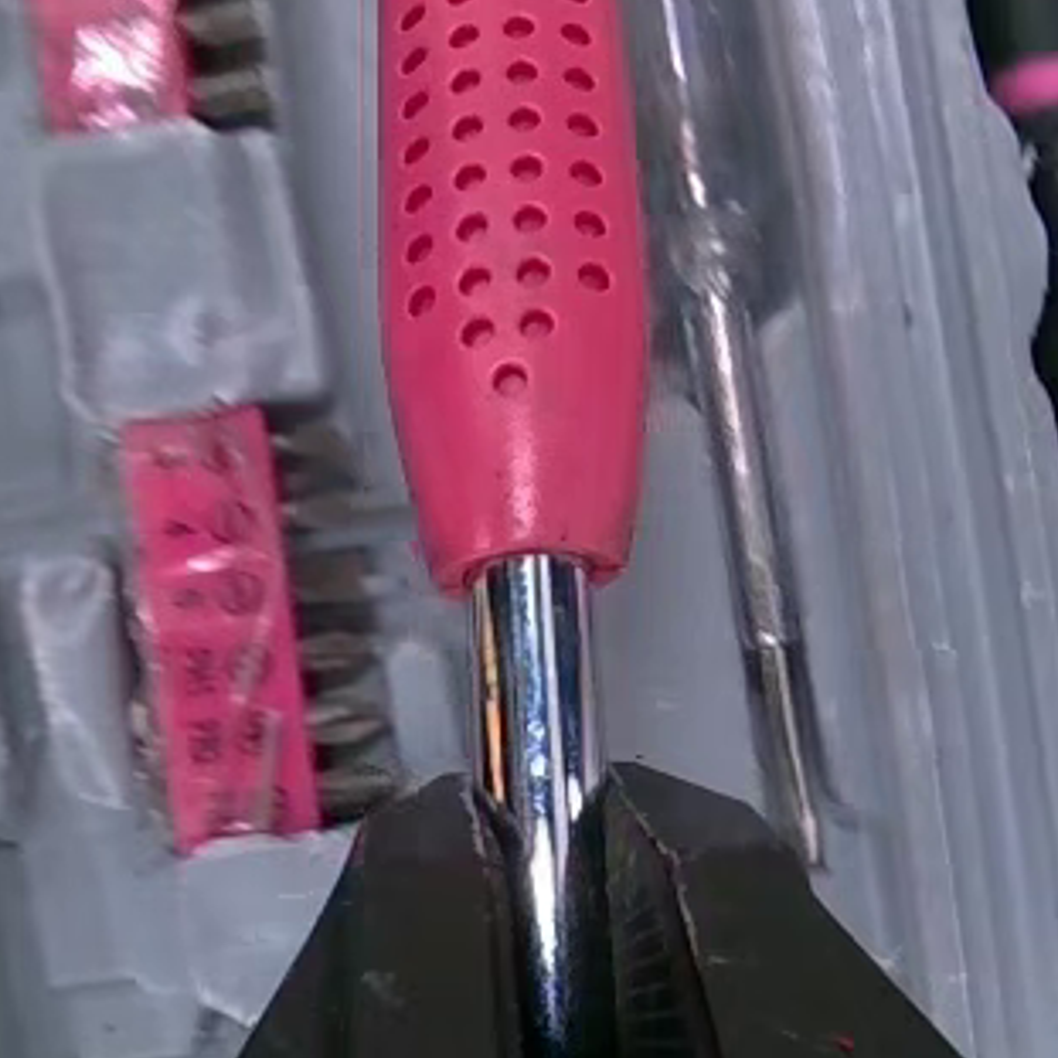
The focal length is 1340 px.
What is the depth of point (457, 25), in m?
0.110
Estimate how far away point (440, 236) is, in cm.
10.4
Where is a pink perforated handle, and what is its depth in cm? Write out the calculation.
Pixel: (511, 236)
Edges: (382, 241), (641, 232)
Size in pixels = sqrt((641 - 382)^2 + (241 - 232)^2) = 259 px
Real size ≈ 2.1 cm
Depth = focal length * real size / size in pixels = 1340 * 2.1 / 259 = 10.9 cm
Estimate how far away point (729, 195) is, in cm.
14.3
